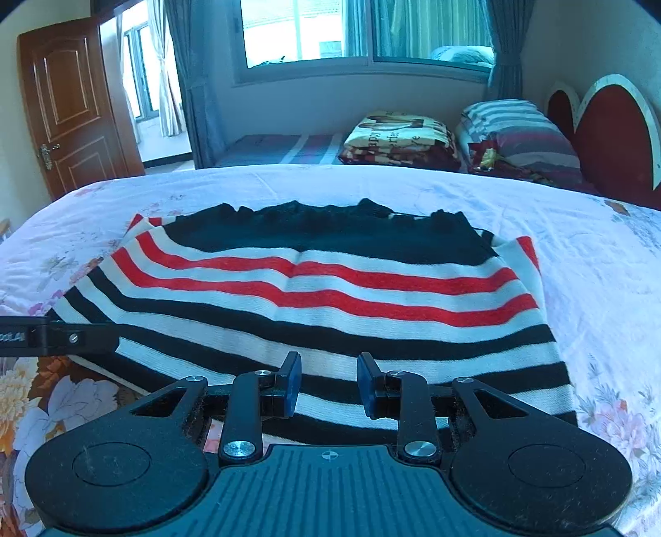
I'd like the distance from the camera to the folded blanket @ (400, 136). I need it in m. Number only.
1.168

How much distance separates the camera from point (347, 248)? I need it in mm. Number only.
291

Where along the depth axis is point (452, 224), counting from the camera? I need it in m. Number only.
0.318

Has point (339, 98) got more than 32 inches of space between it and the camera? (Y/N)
Y

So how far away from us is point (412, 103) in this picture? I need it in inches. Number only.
62.1

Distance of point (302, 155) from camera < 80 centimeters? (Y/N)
N

